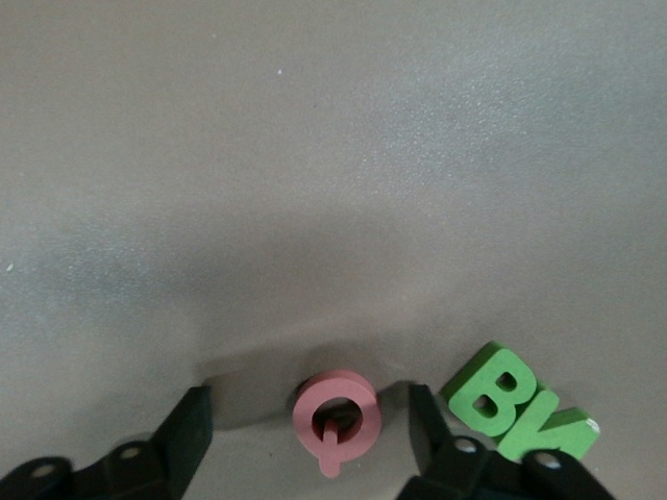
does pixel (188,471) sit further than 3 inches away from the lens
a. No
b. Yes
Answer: b
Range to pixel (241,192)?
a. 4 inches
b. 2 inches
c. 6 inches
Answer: c
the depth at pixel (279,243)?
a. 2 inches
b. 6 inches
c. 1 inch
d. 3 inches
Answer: b
